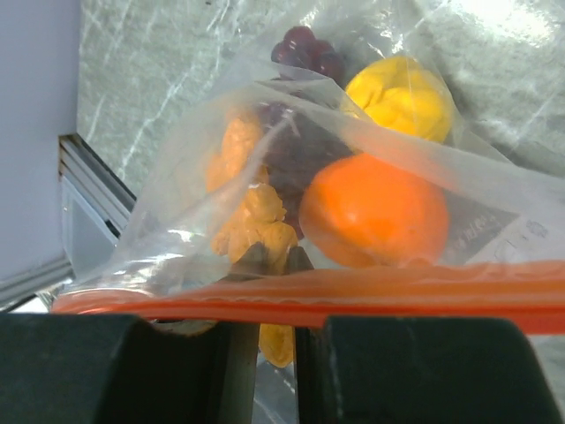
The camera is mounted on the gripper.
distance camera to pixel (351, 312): 0.078m
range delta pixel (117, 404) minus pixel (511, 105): -0.162m
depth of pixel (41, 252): 0.666m
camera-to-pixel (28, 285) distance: 0.662m
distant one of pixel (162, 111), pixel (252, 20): pixel (162, 111)
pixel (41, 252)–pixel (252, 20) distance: 0.639m
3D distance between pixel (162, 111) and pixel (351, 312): 0.366m
